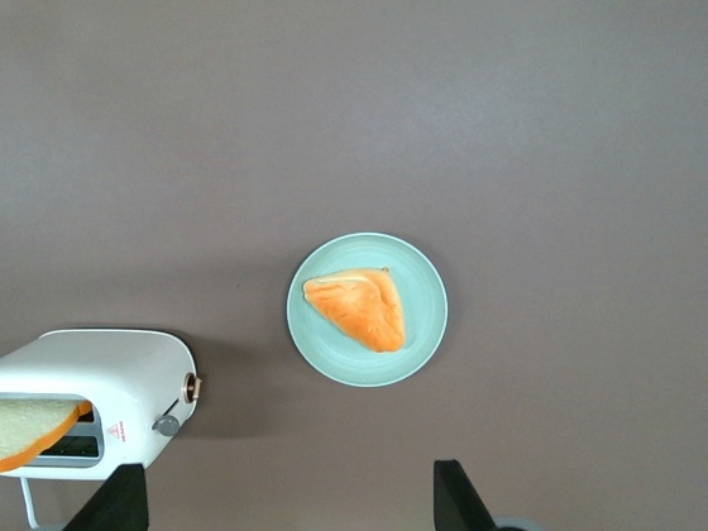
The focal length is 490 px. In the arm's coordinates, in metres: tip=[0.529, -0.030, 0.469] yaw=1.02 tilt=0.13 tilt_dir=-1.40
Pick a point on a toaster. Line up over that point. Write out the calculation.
Toaster: at (135, 374)
Going straight down, the gripper lands at: (355, 253)
Gap right in the image ≈ -0.237 m
Gap up in the image ≈ -0.114 m
Image right, in the arm's axes = (cos(yaw), sin(yaw)) = (cos(1.02), sin(1.02)) = (0.523, 0.852)
Image up, in the arm's axes = (-sin(yaw), cos(yaw)) = (-0.852, 0.523)
Move = gap right * image right + gap up * image up = -0.237 * (0.523, 0.852) + (-0.114) * (-0.852, 0.523) = (-0.027, -0.262) m
New position = tip + move = (0.529, -0.030) + (-0.027, -0.262) = (0.502, -0.292) m
Length of the move = sqrt((-0.027)^2 + (-0.262)^2) = 0.263 m
Lined up to begin with (within 0.02 m)? 0.263 >= 0.02, so no
